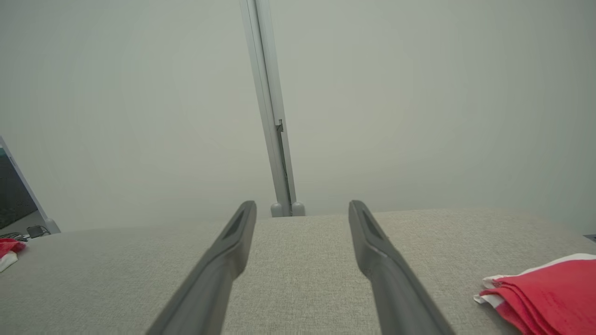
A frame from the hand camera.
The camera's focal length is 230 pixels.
The depth at the point at <343, 199> is 708 mm.
For the point at <152, 262> versus the point at <125, 299>, the deeper object is the point at <152, 262>.
Out of the point at <171, 143> and the point at <51, 304>, closest to the camera is the point at <51, 304>.
The segment joining the point at <171, 143> and the point at <152, 262> has a length of 484 mm.
